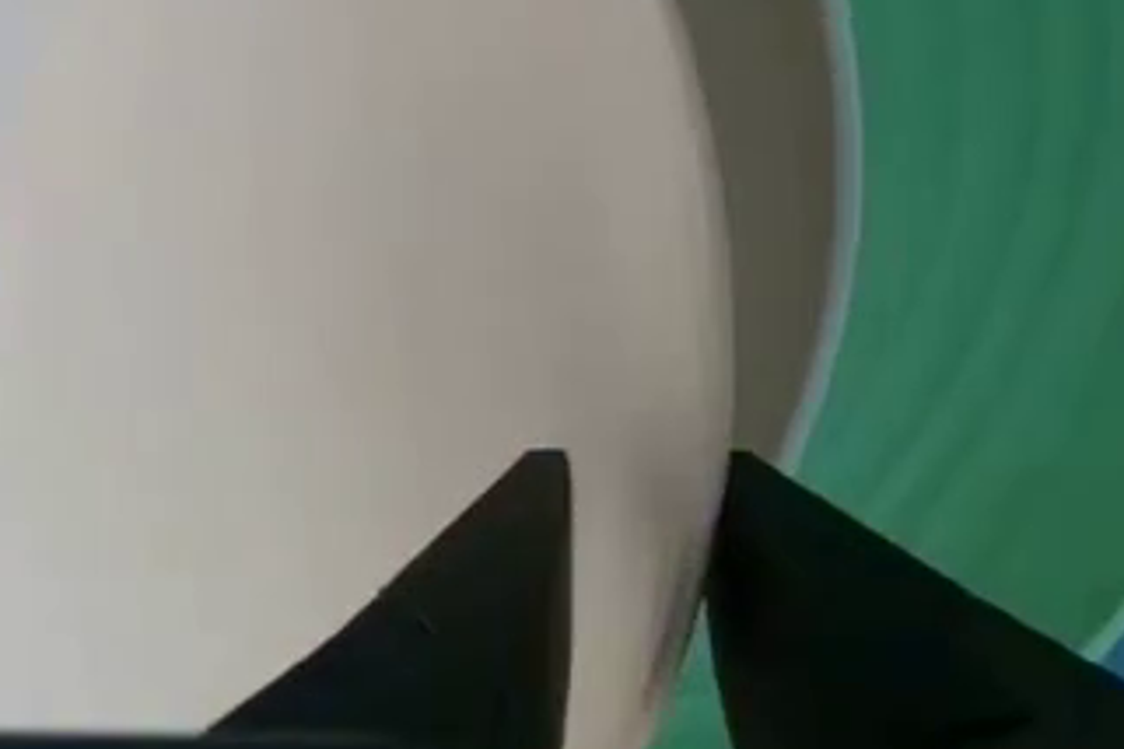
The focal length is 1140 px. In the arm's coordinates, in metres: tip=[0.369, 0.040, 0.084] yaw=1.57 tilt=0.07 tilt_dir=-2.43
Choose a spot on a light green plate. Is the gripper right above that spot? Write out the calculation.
Light green plate: pixel (1090, 138)
Where the gripper would land: (643, 517)
Offset right in the picture ≈ 0.056 m
Offset up in the picture ≈ 0.032 m
Picture right, in the arm's axes = (cos(yaw), sin(yaw)) = (cos(1.57), sin(1.57)) = (0.001, 1.000)
Picture up, in the arm's axes = (-sin(yaw), cos(yaw)) = (-1.000, 0.001)
Move = offset right × picture right + offset up × picture up = 0.056 × (0.001, 1.000) + 0.032 × (-1.000, 0.001) = (-0.032, 0.056) m
Goal = tip + move = (0.369, 0.040) + (-0.032, 0.056) = (0.337, 0.096) m
Distance to move = √((-0.032)² + 0.056²) = 0.064 m
Lined up (within 0.02 m)? 0.064 ≥ 0.02, so no
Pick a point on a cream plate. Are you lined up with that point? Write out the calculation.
Cream plate: pixel (40, 138)
Where the gripper would land: (643, 517)
Offset right in the picture ≈ -0.072 m
Offset up in the picture ≈ 0.032 m
Picture right, in the arm's axes = (cos(yaw), sin(yaw)) = (cos(1.57), sin(1.57)) = (0.001, 1.000)
Picture up, in the arm's axes = (-sin(yaw), cos(yaw)) = (-1.000, 0.001)
Move = offset right × picture right + offset up × picture up = -0.072 × (0.001, 1.000) + 0.032 × (-1.000, 0.001) = (-0.032, -0.072) m
Goal = tip + move = (0.369, 0.040) + (-0.032, -0.072) = (0.337, -0.032) m
Distance to move = √((-0.032)² + (-0.072)²) = 0.079 m
Lined up (within 0.02 m)? 0.079 ≥ 0.02, so no
